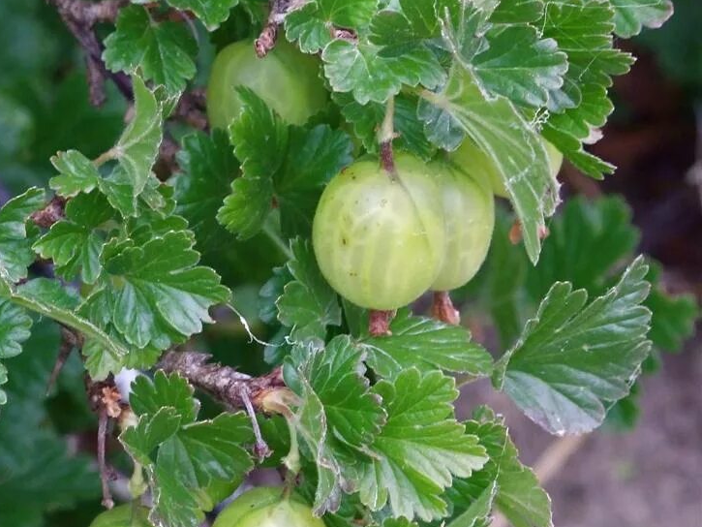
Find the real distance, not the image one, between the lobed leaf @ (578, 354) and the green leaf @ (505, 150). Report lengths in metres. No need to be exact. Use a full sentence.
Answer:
The green leaf @ (505, 150) lies at a distance from the lobed leaf @ (578, 354) of about 0.04 metres.
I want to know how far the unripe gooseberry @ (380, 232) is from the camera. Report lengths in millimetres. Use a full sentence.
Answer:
From the lens, the unripe gooseberry @ (380, 232) is about 192 millimetres away.
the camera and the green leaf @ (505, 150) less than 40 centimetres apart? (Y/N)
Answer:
Y
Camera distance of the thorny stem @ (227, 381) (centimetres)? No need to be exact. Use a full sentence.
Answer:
Looking through the camera, the thorny stem @ (227, 381) is about 20 centimetres away.
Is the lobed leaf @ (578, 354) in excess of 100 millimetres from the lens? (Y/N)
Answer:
Y
